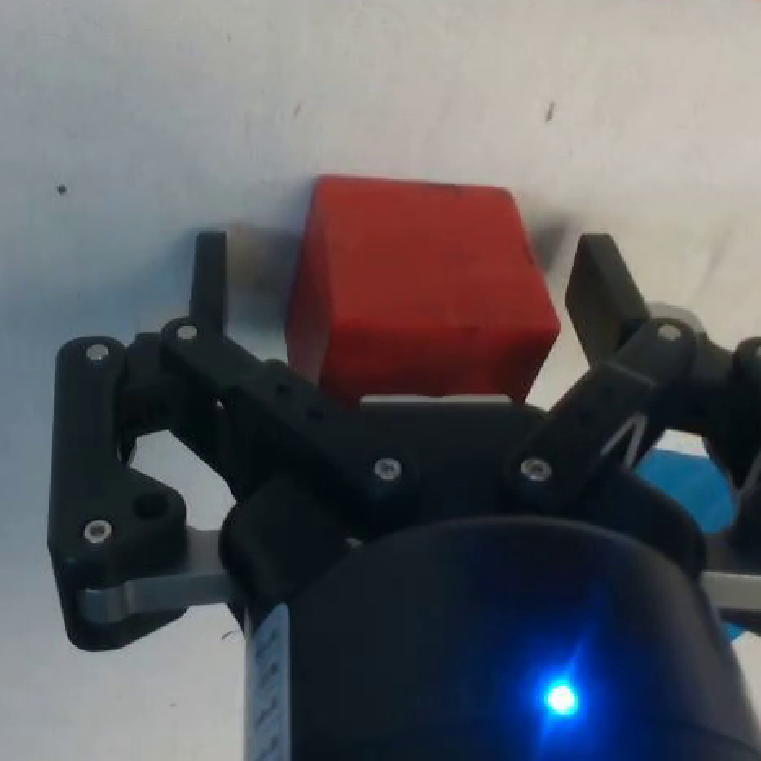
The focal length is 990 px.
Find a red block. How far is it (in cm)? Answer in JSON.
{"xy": [416, 303], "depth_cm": 20.8}
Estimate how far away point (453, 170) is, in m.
0.237
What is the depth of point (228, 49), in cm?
21.1
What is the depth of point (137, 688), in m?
0.431
